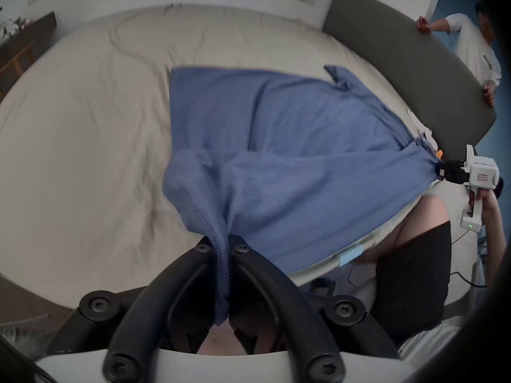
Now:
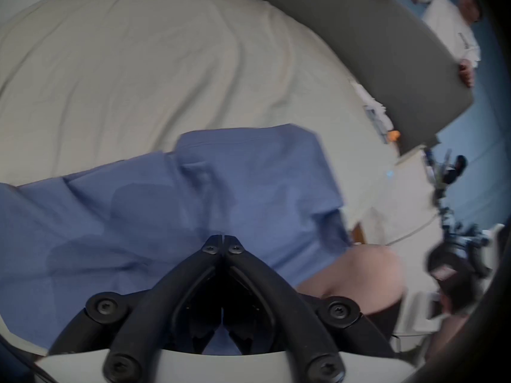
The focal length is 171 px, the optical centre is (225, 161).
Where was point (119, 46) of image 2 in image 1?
[290, 74]
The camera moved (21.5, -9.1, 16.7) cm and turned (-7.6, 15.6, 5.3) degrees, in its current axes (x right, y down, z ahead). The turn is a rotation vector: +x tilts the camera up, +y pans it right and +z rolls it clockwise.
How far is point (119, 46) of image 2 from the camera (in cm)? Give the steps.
Same point in image 1: (290, 74)
Lens distortion: too large to triangulate
Depth by eye ≈ 20.4 cm
